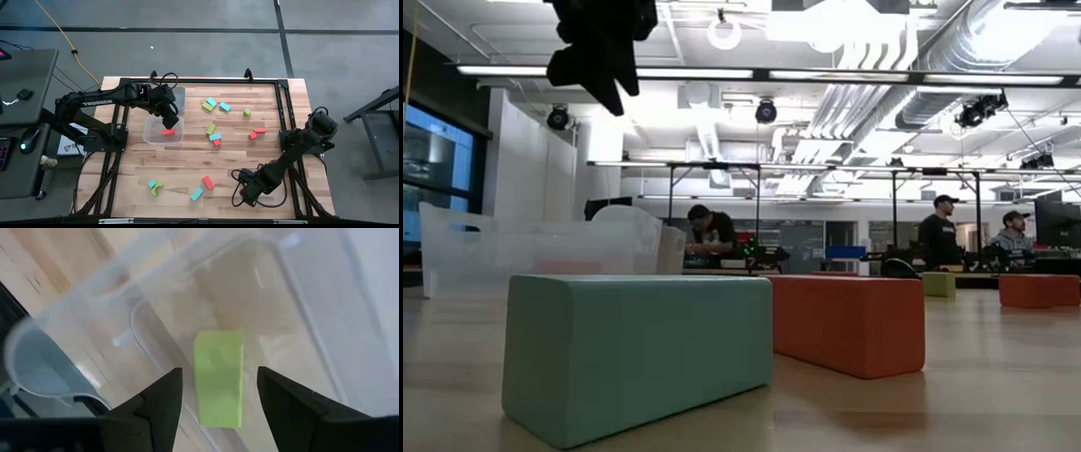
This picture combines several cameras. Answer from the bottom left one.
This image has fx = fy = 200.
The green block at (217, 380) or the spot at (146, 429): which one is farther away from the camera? The green block at (217, 380).
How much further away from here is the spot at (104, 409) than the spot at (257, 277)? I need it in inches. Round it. Around 2 inches.
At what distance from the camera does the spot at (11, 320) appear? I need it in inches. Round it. Around 7 inches.
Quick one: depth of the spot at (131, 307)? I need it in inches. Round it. Around 6 inches.
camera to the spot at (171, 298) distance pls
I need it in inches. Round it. Around 6 inches.
